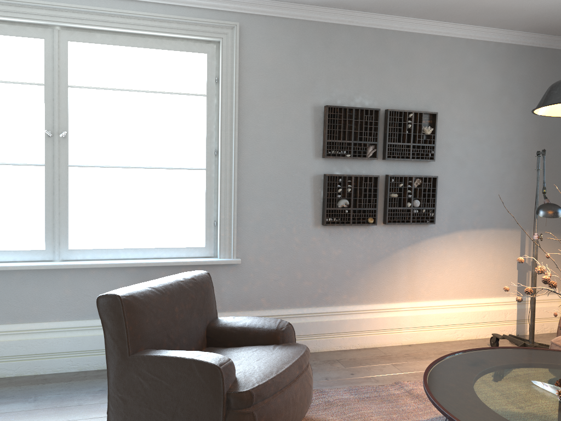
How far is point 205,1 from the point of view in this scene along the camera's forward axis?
11.8ft

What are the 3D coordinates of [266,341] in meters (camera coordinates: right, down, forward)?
(-0.08, 0.76, 2.75)

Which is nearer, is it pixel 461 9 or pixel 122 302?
pixel 122 302

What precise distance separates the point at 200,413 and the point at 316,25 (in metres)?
2.97

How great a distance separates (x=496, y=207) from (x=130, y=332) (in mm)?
3422

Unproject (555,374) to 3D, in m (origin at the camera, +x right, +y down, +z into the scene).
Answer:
(1.28, 0.77, 2.25)

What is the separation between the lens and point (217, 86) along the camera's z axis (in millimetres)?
3726

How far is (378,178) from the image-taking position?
398 cm

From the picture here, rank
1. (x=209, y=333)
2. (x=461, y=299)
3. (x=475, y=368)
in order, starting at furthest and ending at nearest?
(x=461, y=299), (x=209, y=333), (x=475, y=368)

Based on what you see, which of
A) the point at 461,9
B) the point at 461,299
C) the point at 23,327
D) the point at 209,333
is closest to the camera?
the point at 209,333

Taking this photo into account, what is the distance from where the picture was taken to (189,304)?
2795mm

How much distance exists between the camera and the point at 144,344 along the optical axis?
2.44m

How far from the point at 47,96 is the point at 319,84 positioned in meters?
2.01

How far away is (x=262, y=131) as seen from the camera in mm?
3780

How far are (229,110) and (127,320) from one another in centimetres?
187

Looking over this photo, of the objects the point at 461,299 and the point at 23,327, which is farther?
the point at 461,299

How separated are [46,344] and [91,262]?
0.64 m

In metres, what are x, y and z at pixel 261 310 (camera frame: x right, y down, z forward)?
(-0.15, 0.81, 3.84)

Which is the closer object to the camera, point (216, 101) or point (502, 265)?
point (216, 101)

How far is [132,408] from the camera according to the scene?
7.72ft

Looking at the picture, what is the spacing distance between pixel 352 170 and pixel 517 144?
5.40 feet

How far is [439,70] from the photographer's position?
13.7ft

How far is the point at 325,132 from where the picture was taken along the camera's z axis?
3.86m
